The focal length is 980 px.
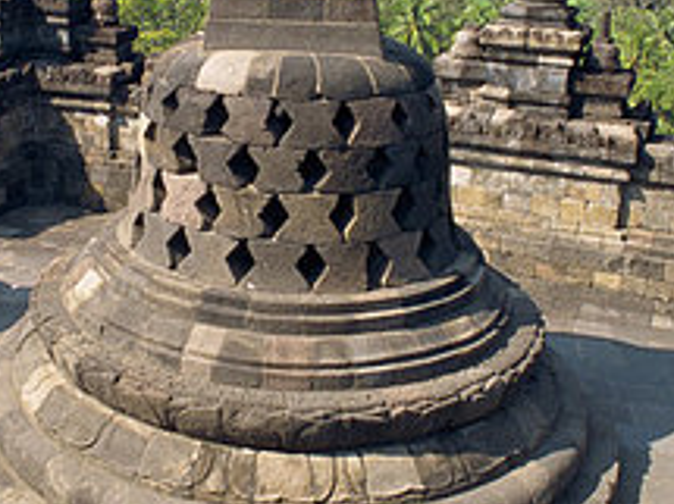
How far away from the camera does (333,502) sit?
5.26 meters

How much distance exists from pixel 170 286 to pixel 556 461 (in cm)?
240

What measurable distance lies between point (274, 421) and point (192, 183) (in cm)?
141

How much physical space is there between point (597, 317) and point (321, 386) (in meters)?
5.74

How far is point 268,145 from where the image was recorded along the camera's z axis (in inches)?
212

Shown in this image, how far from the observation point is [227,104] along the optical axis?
5.39 meters

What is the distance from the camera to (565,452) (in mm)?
6107

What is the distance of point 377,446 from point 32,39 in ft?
34.8

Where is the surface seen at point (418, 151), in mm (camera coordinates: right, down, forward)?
(446, -584, 5715)

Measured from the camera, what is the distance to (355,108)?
5.40m

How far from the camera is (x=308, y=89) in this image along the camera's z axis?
5344 millimetres

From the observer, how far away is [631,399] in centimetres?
772

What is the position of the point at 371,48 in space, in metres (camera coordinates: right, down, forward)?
(0.19, -1.17, 5.63)

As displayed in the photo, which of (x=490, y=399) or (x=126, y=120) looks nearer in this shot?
(x=490, y=399)

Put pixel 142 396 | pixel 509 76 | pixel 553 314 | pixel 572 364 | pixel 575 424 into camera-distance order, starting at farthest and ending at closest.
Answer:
pixel 509 76, pixel 553 314, pixel 572 364, pixel 575 424, pixel 142 396

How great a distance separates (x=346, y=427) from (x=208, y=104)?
189cm

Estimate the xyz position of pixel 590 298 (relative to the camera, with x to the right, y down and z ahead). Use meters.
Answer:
(2.65, 0.46, 11.22)

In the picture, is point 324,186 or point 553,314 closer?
point 324,186

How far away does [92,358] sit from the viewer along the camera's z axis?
5.48m

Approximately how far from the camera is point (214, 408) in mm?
5201

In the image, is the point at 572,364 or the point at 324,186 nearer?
the point at 324,186

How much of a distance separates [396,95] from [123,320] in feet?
6.64

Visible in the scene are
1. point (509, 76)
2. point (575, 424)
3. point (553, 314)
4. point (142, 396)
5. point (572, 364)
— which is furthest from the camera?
point (509, 76)
